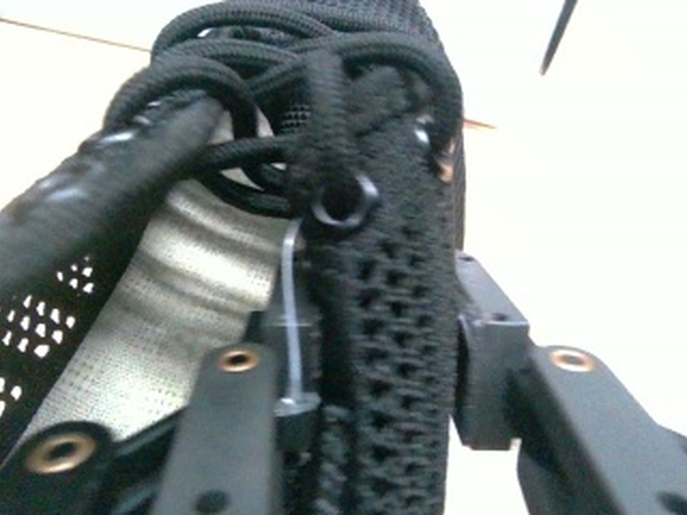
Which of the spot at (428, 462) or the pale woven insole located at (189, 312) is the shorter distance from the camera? the spot at (428, 462)
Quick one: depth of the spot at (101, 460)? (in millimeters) around 58 millimeters
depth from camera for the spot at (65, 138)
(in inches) around 7.5 inches
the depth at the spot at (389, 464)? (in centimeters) around 7.1 centimeters
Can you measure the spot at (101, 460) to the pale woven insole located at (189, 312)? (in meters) around 0.093 meters
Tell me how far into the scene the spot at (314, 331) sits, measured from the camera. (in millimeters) around 77 millimeters
